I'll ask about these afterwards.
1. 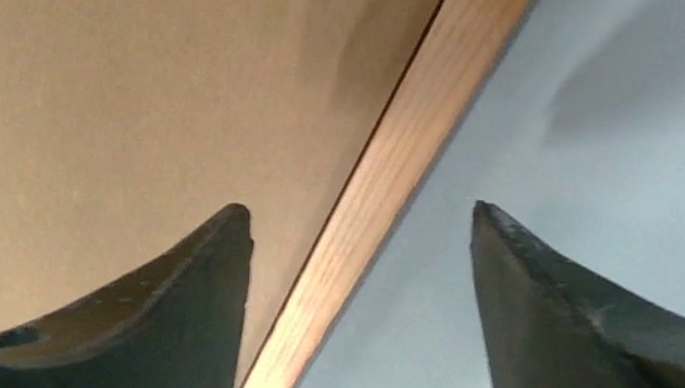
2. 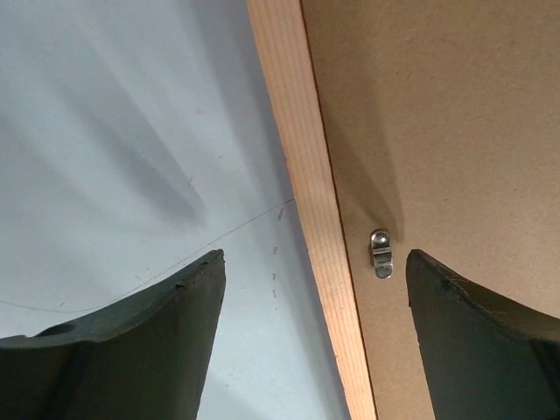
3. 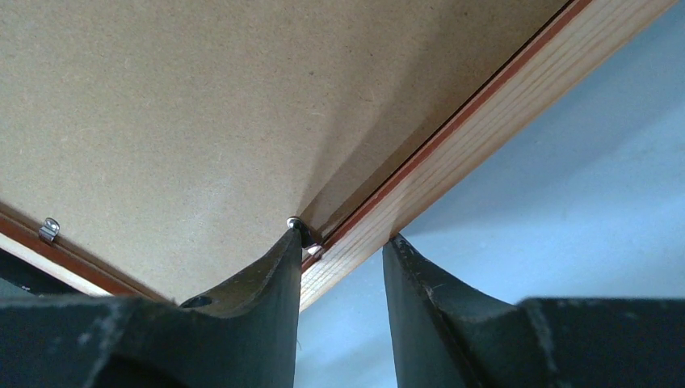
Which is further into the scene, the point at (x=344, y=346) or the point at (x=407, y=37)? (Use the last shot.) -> That would be the point at (x=344, y=346).
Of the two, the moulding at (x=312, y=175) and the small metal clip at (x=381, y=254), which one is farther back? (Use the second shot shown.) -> That would be the small metal clip.
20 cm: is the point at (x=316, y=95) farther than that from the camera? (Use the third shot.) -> No.
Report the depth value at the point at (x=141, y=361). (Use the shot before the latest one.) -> About 8.3 cm.
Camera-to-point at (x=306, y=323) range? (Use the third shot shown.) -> Looks like 9.6 cm.
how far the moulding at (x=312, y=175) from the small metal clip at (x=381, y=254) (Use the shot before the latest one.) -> My estimate is 5.0 cm.
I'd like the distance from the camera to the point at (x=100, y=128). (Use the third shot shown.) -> That's 13.9 cm.
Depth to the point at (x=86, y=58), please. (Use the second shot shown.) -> It's roughly 12.7 cm from the lens.
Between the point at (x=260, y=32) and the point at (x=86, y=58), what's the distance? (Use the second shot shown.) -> It's about 5.8 cm.
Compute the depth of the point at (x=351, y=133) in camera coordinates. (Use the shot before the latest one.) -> Roughly 13.1 cm from the viewpoint.
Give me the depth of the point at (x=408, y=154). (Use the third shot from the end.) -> I'd estimate 16.2 cm.
